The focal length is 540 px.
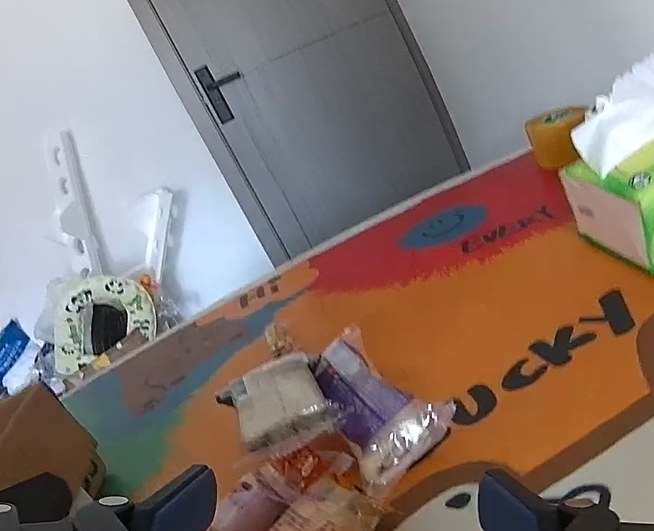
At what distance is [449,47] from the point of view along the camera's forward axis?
165.6 centimetres

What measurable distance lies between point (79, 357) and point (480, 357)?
1.701 metres

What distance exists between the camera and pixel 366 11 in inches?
73.46

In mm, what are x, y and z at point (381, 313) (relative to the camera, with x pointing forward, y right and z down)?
(431, 43, 39)

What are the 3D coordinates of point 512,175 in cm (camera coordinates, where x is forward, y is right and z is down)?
(58.2, 20.8, -10.7)

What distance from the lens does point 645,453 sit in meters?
0.199

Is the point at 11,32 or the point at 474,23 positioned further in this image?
the point at 11,32

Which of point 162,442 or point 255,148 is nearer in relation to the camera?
point 162,442

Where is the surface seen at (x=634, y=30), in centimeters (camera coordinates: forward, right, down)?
(79.6, 54.2, -44.9)

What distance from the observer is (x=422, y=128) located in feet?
6.677

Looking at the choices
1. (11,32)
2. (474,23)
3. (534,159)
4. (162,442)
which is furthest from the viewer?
(11,32)

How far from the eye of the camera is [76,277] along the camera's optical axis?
5.609 feet

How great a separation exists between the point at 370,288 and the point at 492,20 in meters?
1.124

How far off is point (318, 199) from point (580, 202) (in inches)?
67.52

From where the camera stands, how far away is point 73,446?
0.366m

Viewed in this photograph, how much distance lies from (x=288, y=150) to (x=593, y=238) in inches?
66.73

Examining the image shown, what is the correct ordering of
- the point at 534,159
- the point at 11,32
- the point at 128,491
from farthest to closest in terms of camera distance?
the point at 11,32, the point at 534,159, the point at 128,491

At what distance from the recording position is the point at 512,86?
138.2cm

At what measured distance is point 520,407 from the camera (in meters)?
0.265

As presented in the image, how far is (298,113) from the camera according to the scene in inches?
76.48

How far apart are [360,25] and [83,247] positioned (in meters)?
1.303

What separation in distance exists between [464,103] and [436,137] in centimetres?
27.0

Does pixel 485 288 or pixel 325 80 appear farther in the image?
pixel 325 80
